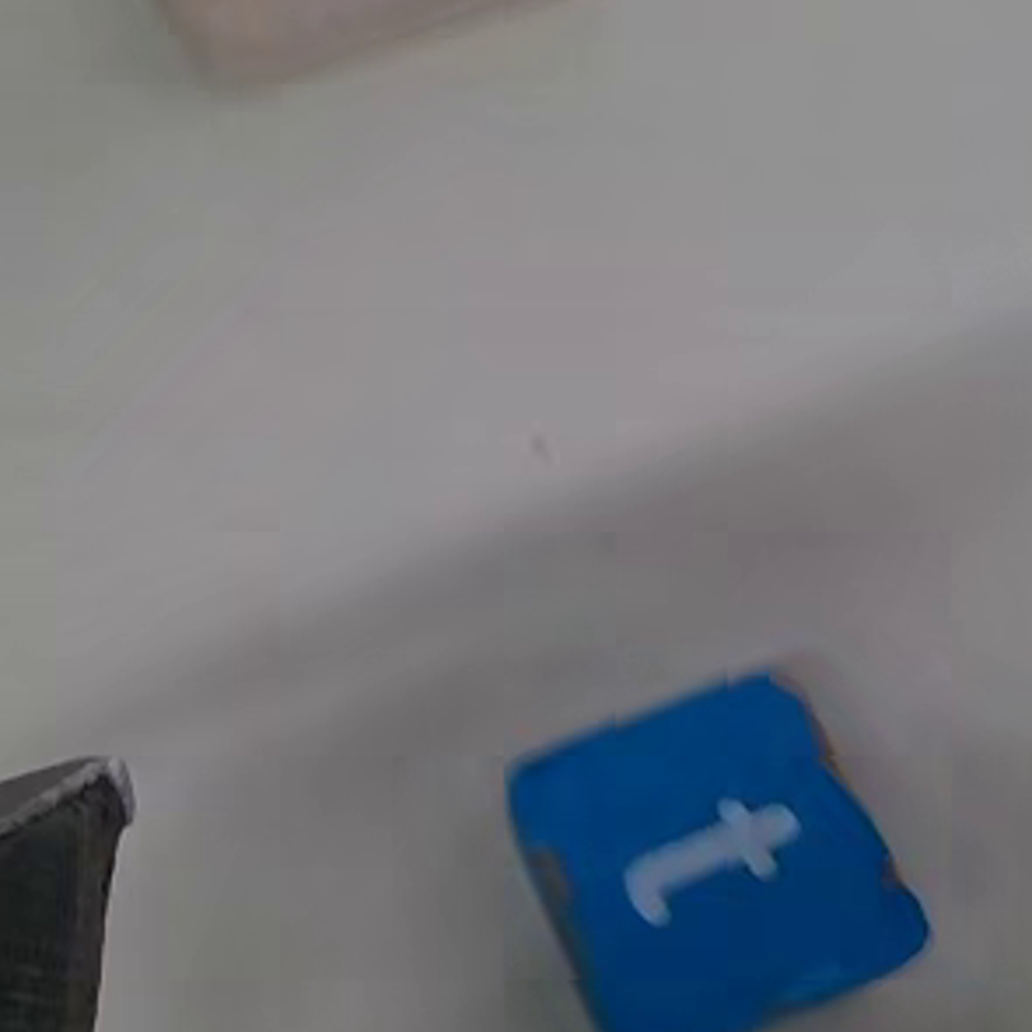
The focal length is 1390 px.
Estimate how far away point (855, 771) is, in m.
0.13
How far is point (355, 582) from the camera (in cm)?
13.7
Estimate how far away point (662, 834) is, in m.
0.12
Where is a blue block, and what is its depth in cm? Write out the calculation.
Pixel: (718, 883)
Endpoints: (650, 714), (778, 1013)
Apparent span = √((778 - 650)² + (1013 - 714)²) = 325 px
Actual span ≈ 2.8 cm
Depth = focal length × actual span / apparent span = 1390 × 2.8 / 325 = 12.0 cm
